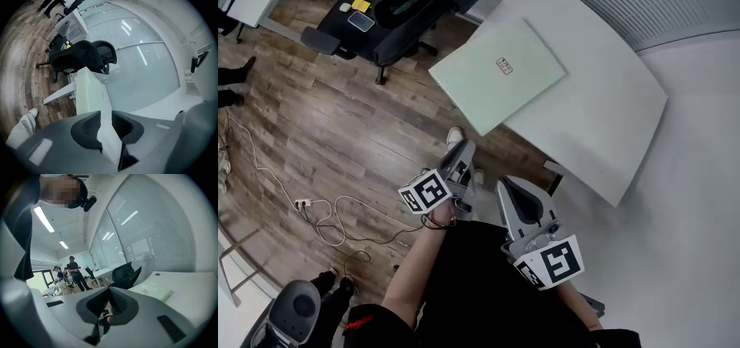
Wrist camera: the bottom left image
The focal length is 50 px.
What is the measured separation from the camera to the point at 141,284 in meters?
0.407

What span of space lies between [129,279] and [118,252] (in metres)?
0.792

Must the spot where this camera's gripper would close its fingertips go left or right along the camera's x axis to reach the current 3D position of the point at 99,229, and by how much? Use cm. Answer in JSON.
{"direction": "left", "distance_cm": 32.0}

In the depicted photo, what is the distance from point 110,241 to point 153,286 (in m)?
1.288

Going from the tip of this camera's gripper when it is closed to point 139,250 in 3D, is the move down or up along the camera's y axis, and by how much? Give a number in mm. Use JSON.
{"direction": "up", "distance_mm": 226}

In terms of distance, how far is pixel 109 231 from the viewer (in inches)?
47.44

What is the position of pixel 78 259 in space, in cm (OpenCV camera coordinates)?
(-262.5, -16.8, 393.1)

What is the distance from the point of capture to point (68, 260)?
3605mm

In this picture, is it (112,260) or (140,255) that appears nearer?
(140,255)

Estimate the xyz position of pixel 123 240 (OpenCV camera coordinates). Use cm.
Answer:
(26.6, -41.0, 93.9)

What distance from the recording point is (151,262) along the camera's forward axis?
1.993ft

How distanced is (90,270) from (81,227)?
2.553 metres

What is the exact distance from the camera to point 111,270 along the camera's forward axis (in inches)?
64.28

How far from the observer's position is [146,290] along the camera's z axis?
30.6 centimetres

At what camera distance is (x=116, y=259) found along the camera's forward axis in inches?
52.57

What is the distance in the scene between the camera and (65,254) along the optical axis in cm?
353.2

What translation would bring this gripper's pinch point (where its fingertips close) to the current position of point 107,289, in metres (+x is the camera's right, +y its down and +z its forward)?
(0.003, 0.002, -0.015)

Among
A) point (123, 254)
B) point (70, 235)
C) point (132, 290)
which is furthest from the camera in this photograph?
point (70, 235)

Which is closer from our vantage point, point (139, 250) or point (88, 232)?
point (139, 250)

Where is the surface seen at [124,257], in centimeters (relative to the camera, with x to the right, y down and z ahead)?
(31.9, -8.4, 103.9)

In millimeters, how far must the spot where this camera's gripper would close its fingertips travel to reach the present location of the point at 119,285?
490

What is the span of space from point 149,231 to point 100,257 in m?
2.119

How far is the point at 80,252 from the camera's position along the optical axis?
404.2 cm

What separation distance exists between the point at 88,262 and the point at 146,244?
14.144 feet

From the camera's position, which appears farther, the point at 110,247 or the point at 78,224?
the point at 78,224

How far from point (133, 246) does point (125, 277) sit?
549mm

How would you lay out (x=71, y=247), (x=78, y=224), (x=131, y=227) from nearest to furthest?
(x=131, y=227) < (x=78, y=224) < (x=71, y=247)
